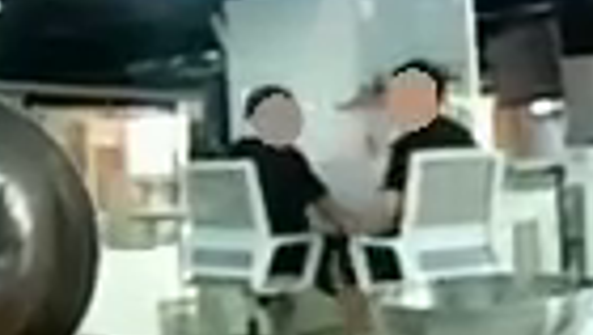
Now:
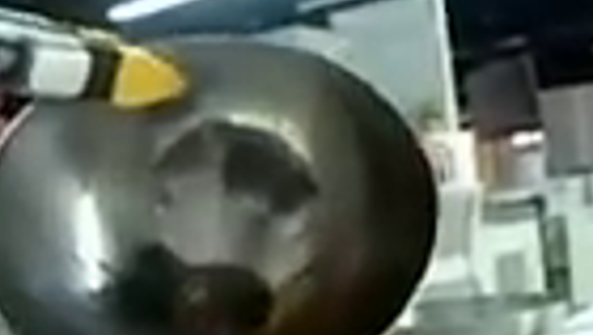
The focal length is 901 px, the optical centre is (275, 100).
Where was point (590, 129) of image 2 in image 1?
out of view
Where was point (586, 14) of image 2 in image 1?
out of view
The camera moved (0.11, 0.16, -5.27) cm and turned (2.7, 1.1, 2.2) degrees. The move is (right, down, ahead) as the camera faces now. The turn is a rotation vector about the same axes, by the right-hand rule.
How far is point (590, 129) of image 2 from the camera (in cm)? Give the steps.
Match in image 1: out of view, so can't triangulate
Depth by eye ~ 536.9 cm
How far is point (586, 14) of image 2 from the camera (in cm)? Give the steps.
Match in image 1: out of view, so can't triangulate
Depth by eye ~ 529.7 cm
